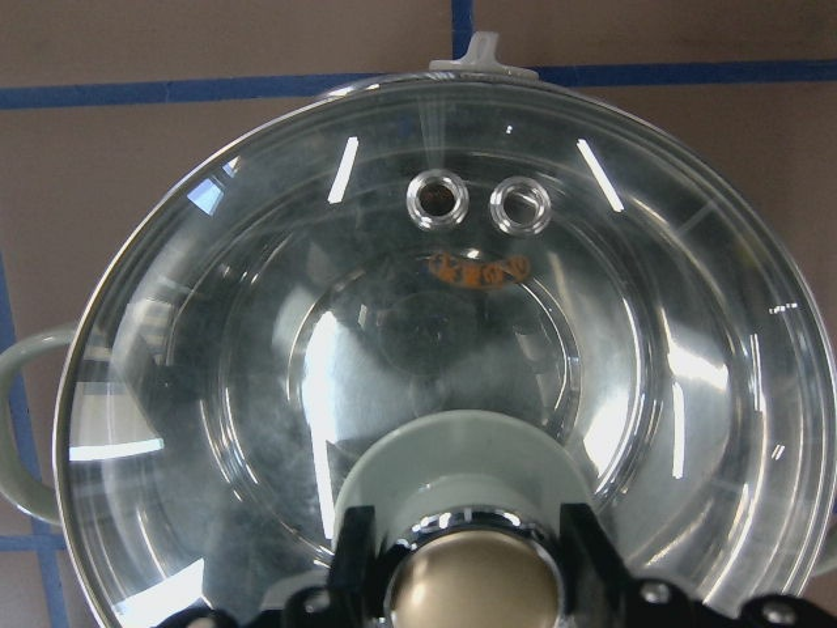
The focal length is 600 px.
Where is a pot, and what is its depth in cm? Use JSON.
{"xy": [454, 255], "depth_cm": 21.2}
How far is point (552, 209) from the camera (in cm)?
20.2
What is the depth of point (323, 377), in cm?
21.7
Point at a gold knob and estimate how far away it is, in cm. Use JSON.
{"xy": [484, 578], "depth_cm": 13.3}
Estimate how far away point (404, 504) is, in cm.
15.1
